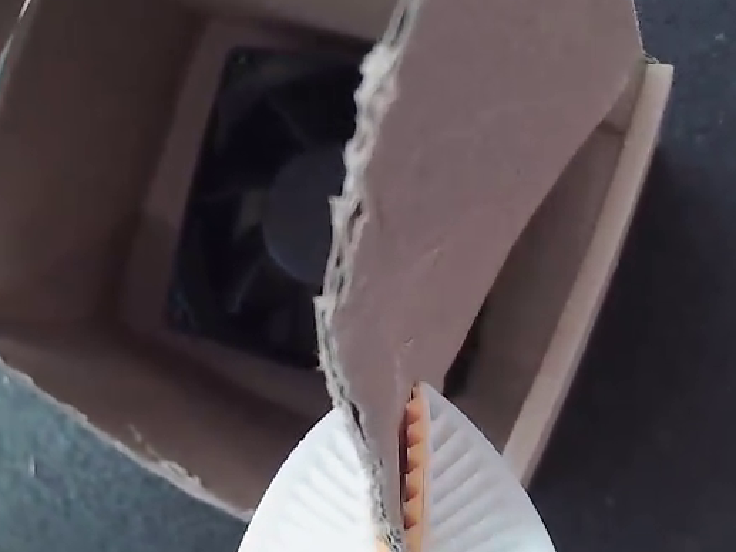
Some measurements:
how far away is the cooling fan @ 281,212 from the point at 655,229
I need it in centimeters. 11.5cm
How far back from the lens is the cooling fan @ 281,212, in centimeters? 23.4cm
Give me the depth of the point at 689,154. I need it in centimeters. 22.5cm
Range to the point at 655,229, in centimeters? 22.9cm
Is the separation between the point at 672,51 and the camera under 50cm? Yes
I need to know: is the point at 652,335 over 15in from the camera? No
